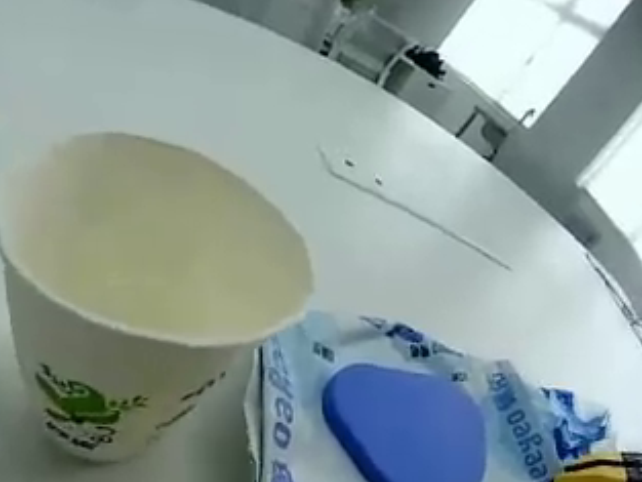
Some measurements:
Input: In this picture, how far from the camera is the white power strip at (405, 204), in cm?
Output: 43 cm.
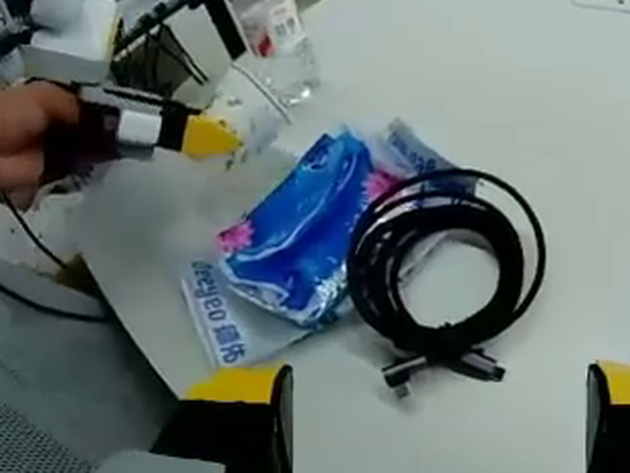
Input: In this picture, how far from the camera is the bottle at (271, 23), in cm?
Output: 38 cm.
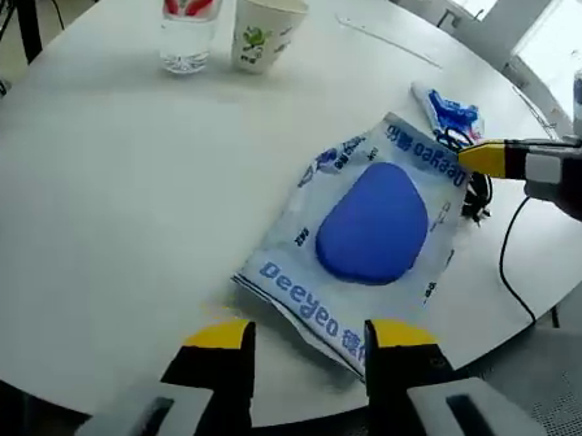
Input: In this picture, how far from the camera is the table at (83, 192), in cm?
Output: 15 cm.
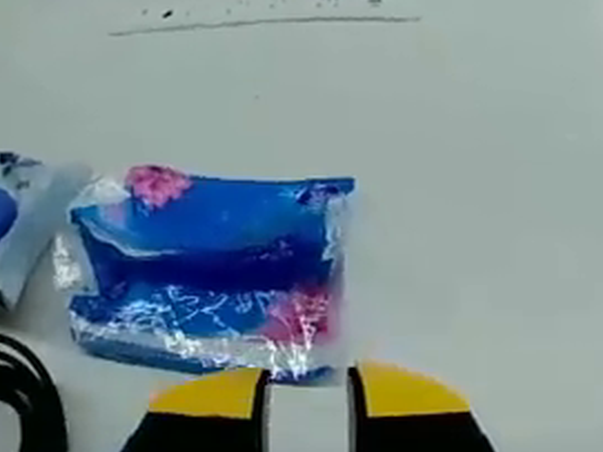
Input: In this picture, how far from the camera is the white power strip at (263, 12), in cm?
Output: 39 cm.
